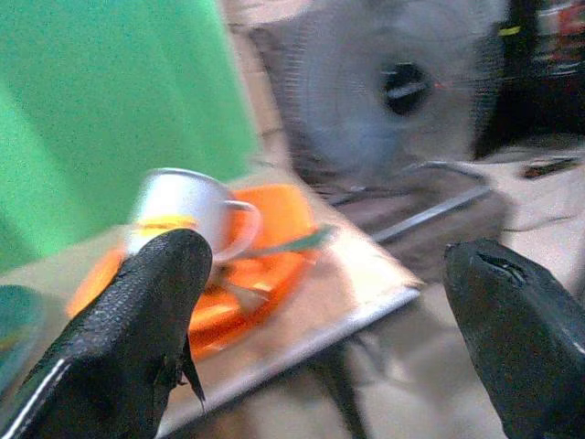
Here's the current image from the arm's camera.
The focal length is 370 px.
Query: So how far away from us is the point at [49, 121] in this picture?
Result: roughly 44 cm
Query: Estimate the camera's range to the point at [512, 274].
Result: roughly 8 cm
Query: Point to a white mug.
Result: [188, 220]
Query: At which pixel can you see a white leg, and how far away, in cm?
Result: I can't spot any white leg.
